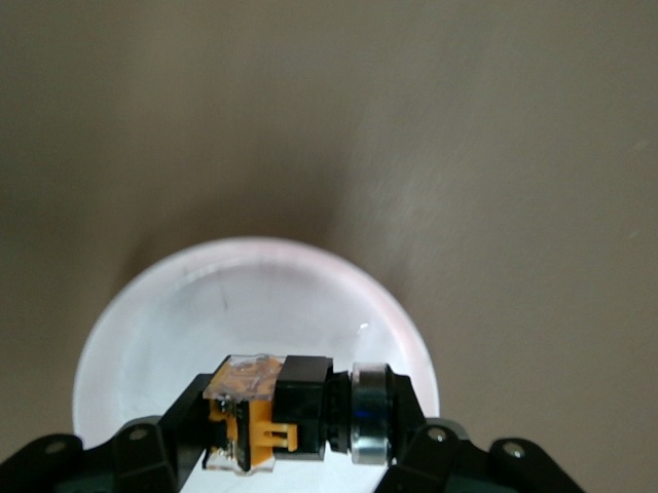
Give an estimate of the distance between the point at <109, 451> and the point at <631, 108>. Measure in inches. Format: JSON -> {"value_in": 11.0}
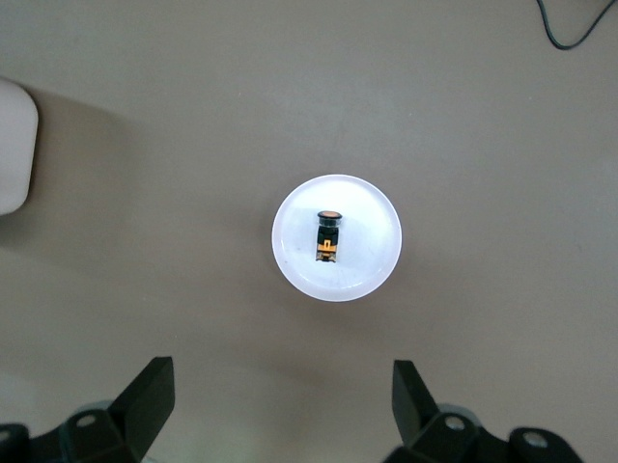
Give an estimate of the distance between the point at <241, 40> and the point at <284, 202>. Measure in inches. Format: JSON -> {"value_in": 9.2}
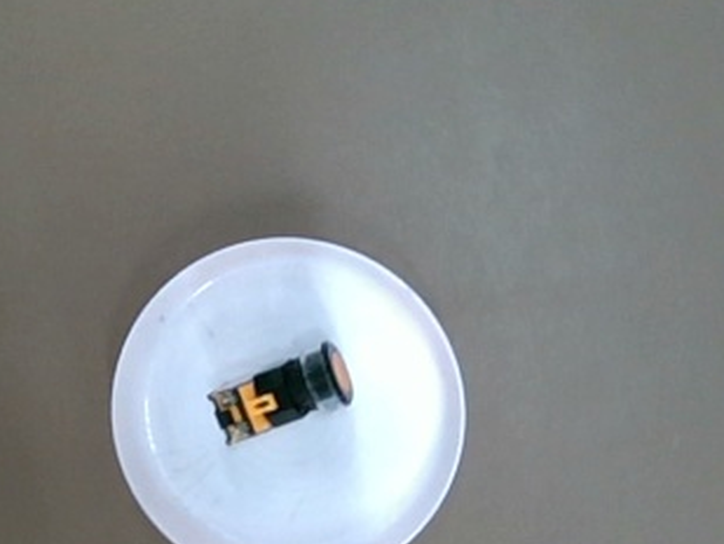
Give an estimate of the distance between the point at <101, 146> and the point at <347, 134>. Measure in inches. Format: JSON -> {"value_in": 5.2}
